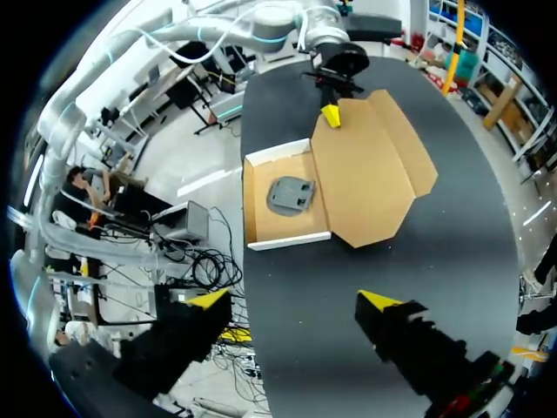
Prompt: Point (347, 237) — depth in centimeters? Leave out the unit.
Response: 26.3

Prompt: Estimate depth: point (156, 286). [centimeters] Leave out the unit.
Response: 72.3

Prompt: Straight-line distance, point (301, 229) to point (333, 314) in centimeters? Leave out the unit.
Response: 16.6

